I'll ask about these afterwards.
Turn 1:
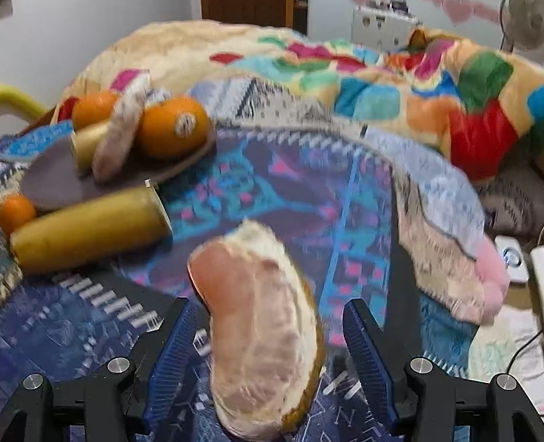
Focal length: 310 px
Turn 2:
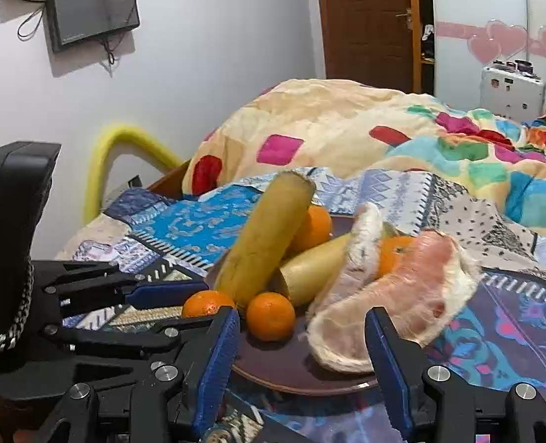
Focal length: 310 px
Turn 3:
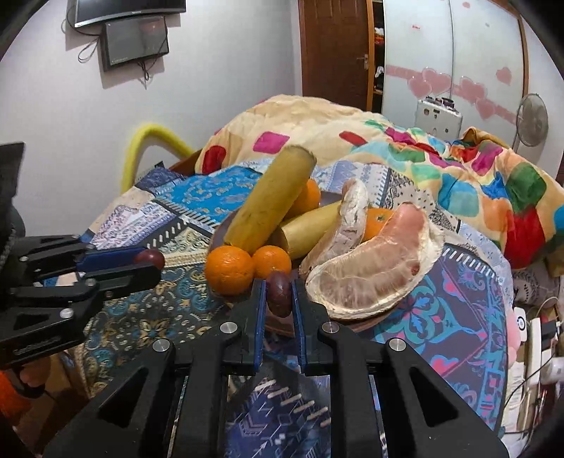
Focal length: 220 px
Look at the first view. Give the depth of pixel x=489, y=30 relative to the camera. It's 131.7 cm away.
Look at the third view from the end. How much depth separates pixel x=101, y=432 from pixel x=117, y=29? It's 144.1 cm deeper.
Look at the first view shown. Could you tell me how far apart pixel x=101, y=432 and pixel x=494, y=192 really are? Roughly 59.2 cm.
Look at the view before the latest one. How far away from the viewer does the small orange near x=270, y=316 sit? About 19.3 cm.
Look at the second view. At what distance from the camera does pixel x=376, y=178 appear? It's 44.7 cm away.
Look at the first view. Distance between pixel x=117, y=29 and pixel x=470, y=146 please The distance is about 200.2 cm.
